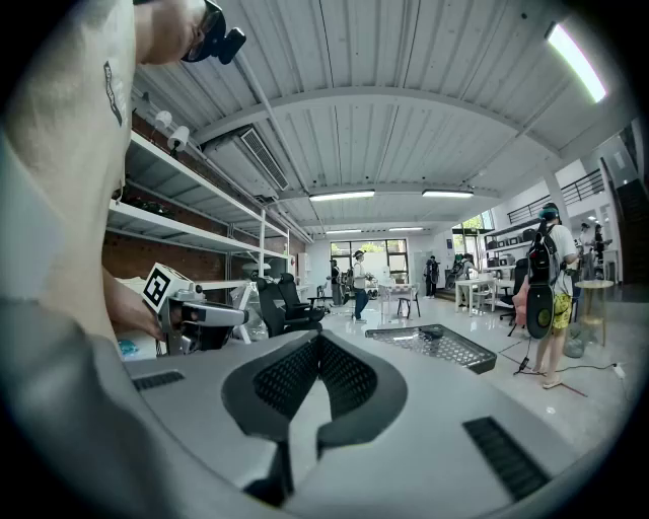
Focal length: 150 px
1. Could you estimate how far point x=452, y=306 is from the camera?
about 11.3 ft
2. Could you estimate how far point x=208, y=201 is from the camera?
about 4.3 ft
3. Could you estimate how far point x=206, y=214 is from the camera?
about 5.3 ft
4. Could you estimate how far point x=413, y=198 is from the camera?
about 10.9 ft
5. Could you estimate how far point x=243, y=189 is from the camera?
about 7.5 ft
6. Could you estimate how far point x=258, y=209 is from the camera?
about 9.9 ft
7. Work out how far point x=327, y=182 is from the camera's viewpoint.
about 9.5 ft
